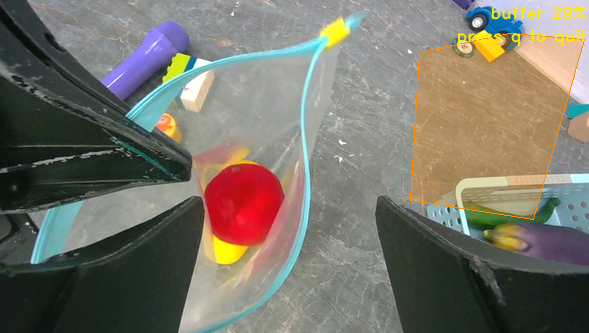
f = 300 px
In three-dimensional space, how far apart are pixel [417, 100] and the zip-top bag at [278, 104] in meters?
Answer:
about 0.212 metres
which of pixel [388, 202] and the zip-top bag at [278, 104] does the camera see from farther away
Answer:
the zip-top bag at [278, 104]
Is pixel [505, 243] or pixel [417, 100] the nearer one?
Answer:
pixel [505, 243]
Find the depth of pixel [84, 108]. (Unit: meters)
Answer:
about 0.119 metres
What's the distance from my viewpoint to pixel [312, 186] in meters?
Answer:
about 0.394 metres
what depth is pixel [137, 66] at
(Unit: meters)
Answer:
about 0.390 metres
